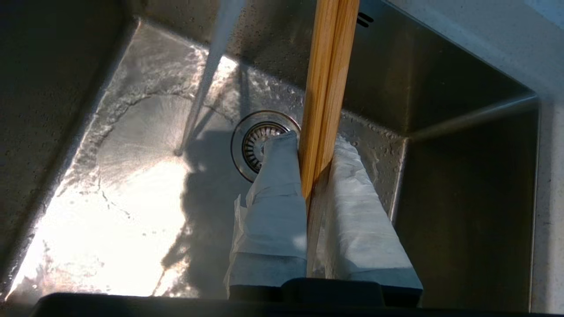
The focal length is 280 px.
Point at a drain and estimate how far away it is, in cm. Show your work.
Pixel: (267, 123)
Endpoints: (234, 163), (284, 114)
Size in the image = √((284 - 234)² + (163 - 114)²) = 70 px
Actual size ≈ 11.4 cm
Distance from the camera = focal length × actual size / size in the image = 280 × 11.4 / 70 = 45.6 cm
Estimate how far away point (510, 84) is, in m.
0.334
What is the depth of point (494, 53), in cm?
30.5
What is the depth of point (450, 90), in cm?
37.3
